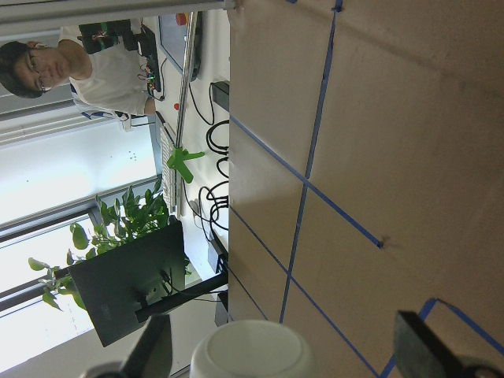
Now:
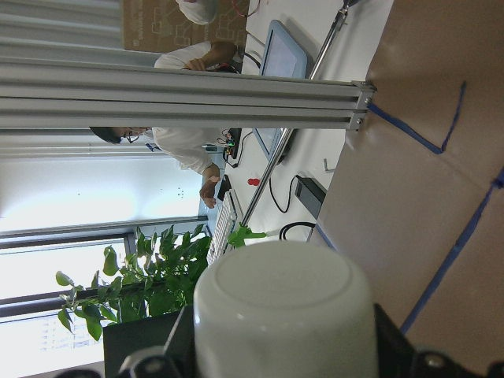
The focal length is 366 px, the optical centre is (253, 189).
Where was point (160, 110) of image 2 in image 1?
out of view
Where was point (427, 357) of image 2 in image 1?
on the gripper
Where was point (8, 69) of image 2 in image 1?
out of view
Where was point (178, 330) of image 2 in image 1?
on the gripper
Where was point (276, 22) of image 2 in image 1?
out of view
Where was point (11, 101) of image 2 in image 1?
out of view
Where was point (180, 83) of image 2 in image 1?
out of view
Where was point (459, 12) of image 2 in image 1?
out of view
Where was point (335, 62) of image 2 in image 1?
out of view
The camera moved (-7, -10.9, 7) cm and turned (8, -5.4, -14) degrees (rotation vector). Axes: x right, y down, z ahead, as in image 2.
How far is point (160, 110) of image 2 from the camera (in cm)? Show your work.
In image 1: out of view, so can't triangulate
Depth ≈ 40.1 cm
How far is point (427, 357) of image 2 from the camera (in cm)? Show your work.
In image 1: it moves with the camera, so can't triangulate
Depth ≈ 10.8 cm
